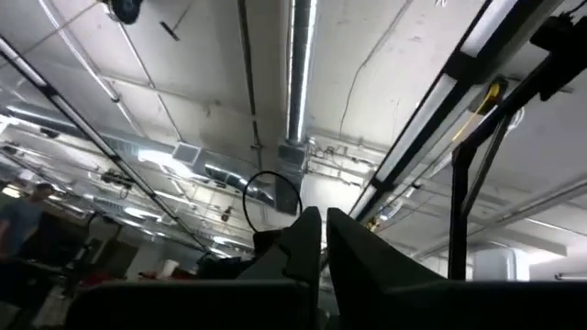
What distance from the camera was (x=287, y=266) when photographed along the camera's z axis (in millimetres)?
64

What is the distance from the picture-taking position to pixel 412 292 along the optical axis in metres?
0.043

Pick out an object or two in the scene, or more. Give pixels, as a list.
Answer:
- ceiling [362, 110]

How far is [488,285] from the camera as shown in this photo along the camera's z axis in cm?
3.6

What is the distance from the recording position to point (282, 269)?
0.204 feet
